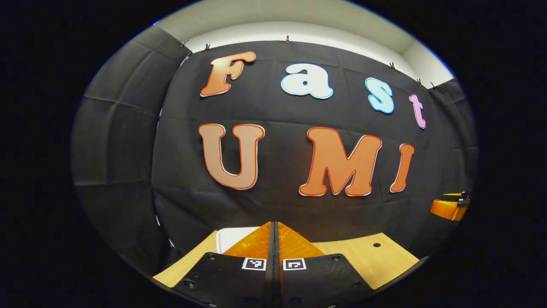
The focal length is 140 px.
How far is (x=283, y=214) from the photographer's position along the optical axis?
1.955 ft

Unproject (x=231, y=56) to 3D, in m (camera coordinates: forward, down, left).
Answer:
(0.582, -0.684, 0.252)

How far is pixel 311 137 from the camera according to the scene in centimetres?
53.4

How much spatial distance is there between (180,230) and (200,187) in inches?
15.90

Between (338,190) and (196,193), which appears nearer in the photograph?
(338,190)

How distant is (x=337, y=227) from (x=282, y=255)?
2.344ft

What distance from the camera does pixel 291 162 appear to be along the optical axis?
553mm

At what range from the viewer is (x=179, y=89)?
579mm

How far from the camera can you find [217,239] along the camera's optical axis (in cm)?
32.3

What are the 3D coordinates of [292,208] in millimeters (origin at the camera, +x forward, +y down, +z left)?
(585, 272, -90)

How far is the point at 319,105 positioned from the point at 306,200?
482 millimetres

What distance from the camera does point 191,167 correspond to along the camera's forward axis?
0.608 m

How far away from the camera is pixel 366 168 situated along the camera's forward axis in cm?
51.5

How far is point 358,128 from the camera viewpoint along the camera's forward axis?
516mm

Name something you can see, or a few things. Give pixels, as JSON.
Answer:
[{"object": "white bin", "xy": [232, 238]}]

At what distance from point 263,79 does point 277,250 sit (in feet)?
2.297

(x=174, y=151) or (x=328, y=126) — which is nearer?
(x=328, y=126)
